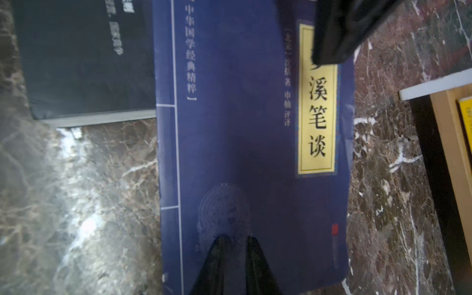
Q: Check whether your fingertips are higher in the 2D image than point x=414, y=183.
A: no
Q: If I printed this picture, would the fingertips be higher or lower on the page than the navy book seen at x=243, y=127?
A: lower
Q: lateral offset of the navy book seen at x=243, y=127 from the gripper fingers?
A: 0.3 inches to the right
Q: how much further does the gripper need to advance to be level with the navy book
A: 1.2 inches
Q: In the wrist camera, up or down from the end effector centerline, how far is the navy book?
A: 2.2 inches up
